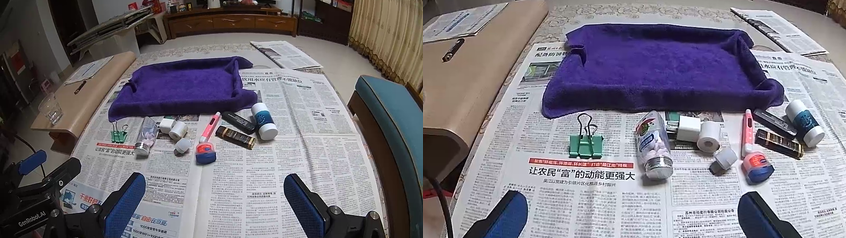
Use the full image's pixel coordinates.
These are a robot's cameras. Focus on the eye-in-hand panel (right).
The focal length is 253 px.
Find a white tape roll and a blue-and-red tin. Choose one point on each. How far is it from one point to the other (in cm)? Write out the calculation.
White tape roll: at (709, 136), depth: about 30.5 cm
Blue-and-red tin: at (757, 167), depth: about 28.1 cm
Difference across the image: about 6.9 cm
Depth difference = 30.5 - 28.1 = 2.4 cm
Total distance = sqrt(difference across the image^2 + depth difference^2) = sqrt(6.9^2 + 2.4^2) = 7.3 cm
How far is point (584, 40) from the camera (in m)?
0.46
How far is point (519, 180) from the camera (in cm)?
28.6
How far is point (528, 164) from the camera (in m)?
0.30
